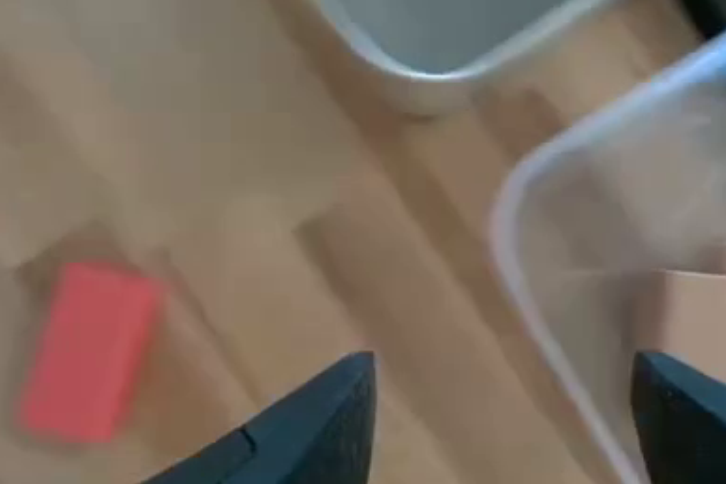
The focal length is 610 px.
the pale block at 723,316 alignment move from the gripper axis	3.7 in to the right, 1.7 in down
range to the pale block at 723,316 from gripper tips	6.3 in
